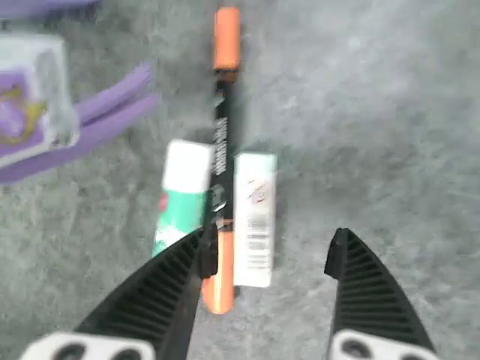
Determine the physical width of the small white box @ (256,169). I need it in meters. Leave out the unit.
0.02
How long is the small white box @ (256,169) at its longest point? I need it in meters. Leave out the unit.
0.06
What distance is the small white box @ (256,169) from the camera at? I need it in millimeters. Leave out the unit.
147
